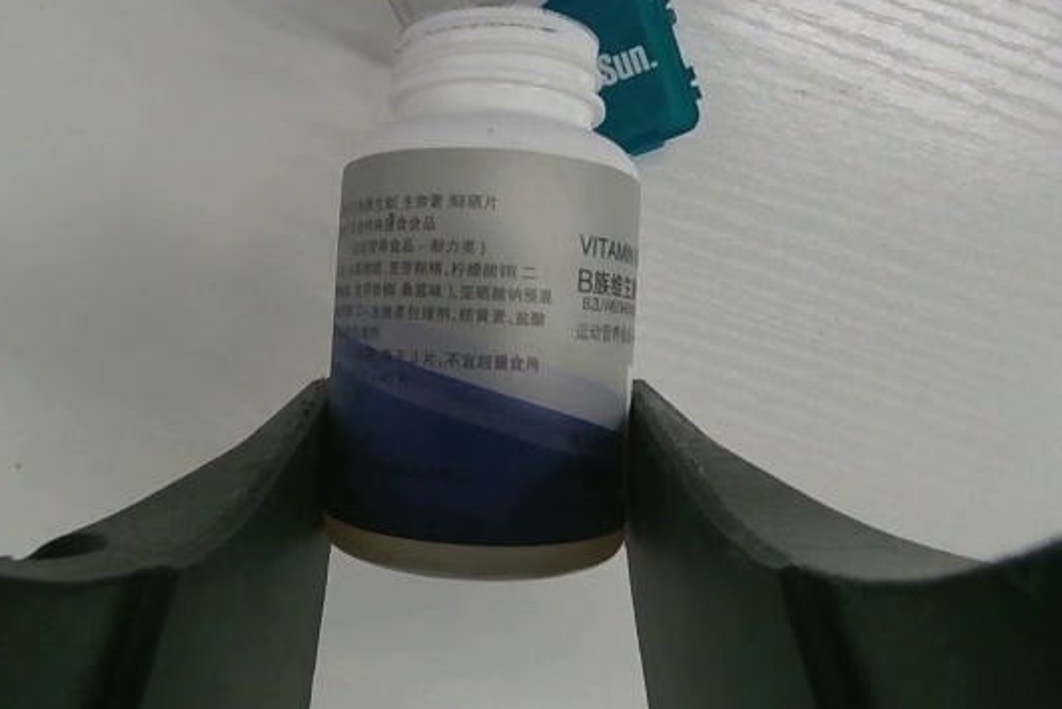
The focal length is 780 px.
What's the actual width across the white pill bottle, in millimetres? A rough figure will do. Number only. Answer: 48
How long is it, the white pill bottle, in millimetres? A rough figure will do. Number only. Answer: 84
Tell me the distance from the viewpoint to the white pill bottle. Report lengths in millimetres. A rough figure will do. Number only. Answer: 110
